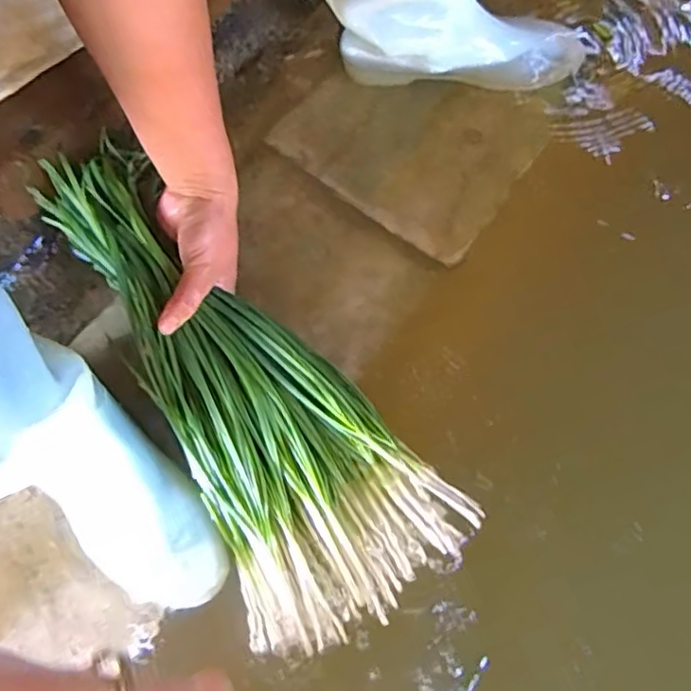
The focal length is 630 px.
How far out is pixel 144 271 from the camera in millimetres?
501

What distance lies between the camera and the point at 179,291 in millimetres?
484

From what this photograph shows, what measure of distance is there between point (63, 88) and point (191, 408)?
0.30 meters

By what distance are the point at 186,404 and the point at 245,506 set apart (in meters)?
0.09

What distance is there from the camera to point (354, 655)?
17.58 inches

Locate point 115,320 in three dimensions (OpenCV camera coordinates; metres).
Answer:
(-0.212, -0.023, 0.577)

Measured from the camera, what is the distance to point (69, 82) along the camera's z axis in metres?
0.54

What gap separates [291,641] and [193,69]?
1.319 feet

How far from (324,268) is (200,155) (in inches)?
7.03

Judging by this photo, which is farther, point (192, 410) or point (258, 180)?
point (258, 180)

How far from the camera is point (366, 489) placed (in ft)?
1.62

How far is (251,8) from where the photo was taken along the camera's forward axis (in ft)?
2.01

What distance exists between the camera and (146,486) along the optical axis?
0.48 metres

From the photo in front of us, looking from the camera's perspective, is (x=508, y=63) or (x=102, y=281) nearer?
(x=102, y=281)

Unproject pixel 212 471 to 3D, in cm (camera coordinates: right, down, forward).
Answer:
(-10.1, 9.6, 47.4)

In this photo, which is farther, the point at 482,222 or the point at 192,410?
the point at 482,222

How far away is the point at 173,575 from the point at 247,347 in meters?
0.18

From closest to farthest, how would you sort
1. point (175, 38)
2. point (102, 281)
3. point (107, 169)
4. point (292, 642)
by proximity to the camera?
point (175, 38)
point (292, 642)
point (107, 169)
point (102, 281)

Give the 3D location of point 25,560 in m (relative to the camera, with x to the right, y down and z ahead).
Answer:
(-0.258, 0.174, 0.504)

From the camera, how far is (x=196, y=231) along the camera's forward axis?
0.49m

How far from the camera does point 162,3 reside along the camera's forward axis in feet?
1.19

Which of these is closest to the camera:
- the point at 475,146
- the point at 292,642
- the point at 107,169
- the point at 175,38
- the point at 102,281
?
the point at 175,38

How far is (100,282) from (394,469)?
31.4cm
